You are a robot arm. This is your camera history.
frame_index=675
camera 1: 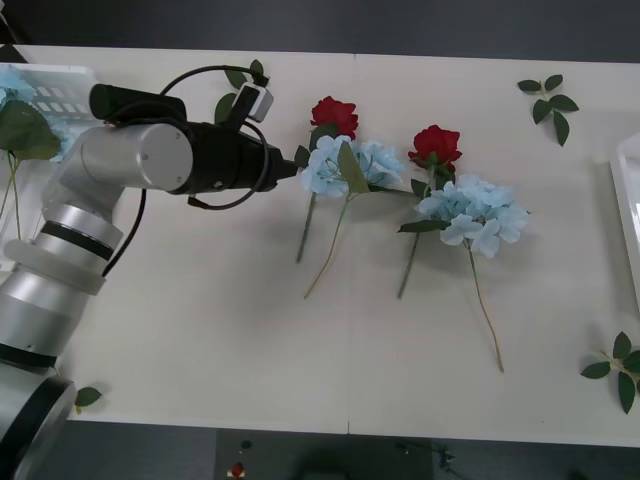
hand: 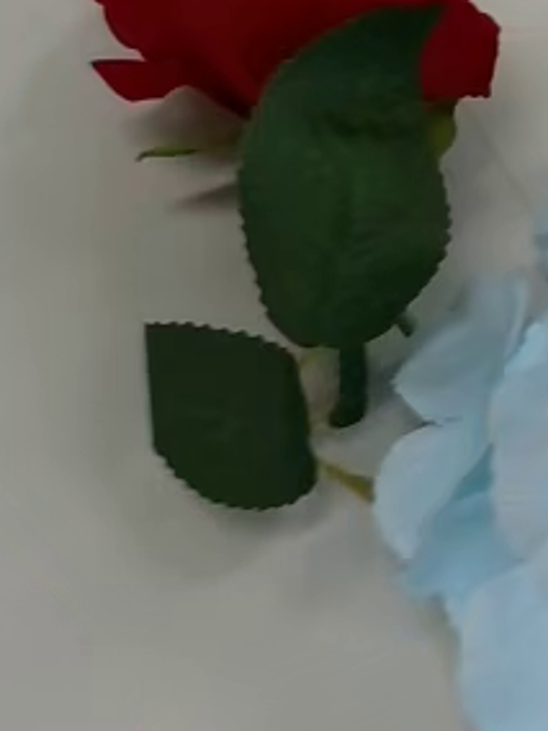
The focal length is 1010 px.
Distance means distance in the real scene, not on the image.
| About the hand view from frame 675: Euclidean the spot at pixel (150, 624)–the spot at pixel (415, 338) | 8.5 centimetres |
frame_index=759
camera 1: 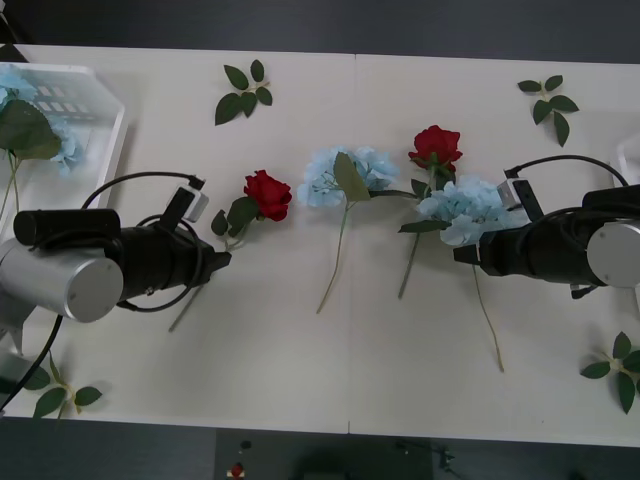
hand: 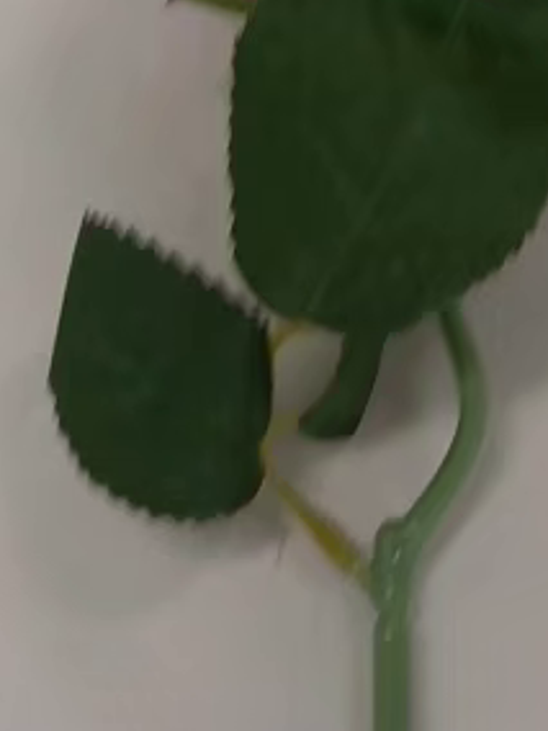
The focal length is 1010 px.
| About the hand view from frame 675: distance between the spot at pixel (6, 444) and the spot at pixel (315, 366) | 6.7 centimetres |
